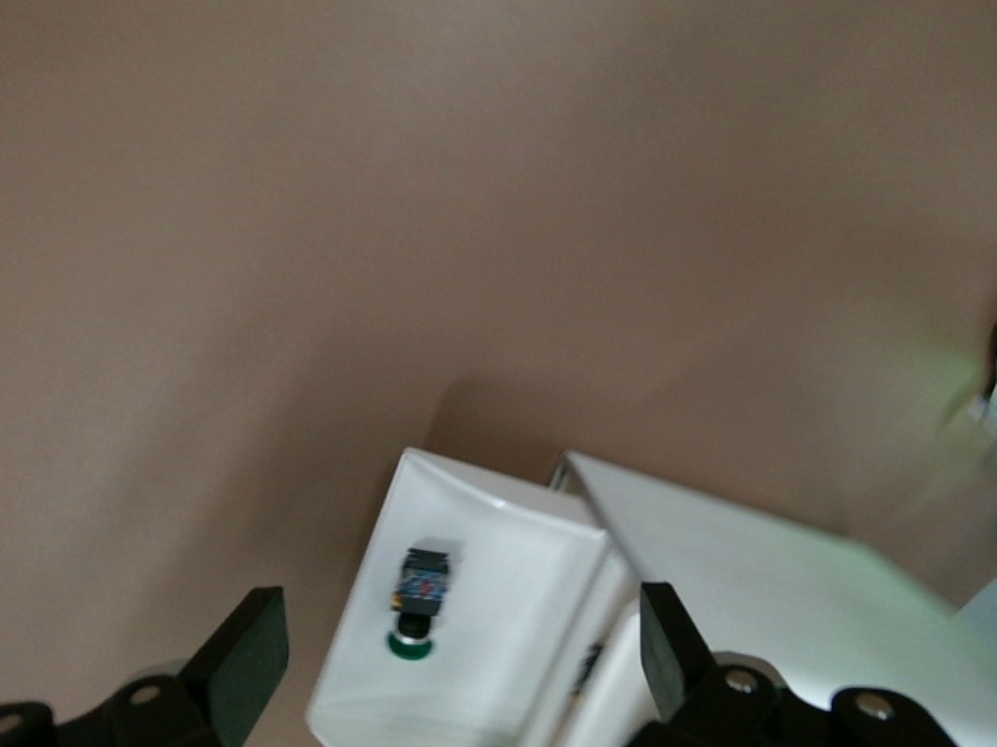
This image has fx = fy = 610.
the drawer at (352, 654) L/R of the jaws: left
fingertip-to-button at (418, 599) lateral offset (centimetres): left: 5.0
Tool tip up/down in camera frame to the button at (418, 599): down
